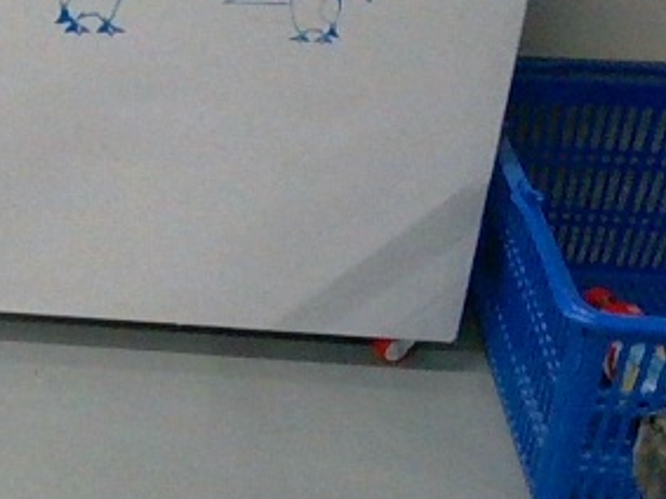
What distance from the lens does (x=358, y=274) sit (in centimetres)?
83.3

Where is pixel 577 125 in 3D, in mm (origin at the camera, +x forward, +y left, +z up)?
(1021, -249, 128)

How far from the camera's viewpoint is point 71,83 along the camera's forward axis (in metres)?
0.720

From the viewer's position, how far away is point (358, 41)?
71.6 cm

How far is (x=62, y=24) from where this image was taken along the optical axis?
0.695m

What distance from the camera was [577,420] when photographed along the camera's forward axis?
0.721 meters

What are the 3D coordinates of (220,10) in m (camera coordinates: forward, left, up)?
(0.696, 0.085, 0.179)

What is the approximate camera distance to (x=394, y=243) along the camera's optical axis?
2.685 ft

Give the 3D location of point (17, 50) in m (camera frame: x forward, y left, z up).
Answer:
(0.703, 0.245, 0.156)

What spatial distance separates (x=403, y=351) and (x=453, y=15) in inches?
12.88

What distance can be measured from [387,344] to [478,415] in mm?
104

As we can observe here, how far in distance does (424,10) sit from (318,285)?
0.257 meters

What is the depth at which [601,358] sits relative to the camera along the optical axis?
2.266ft

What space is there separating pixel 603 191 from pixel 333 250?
0.375m

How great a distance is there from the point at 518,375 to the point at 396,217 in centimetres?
16.4

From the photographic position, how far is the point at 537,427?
2.538 ft

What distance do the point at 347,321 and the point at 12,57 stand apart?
0.370 metres

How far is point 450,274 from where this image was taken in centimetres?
84.1
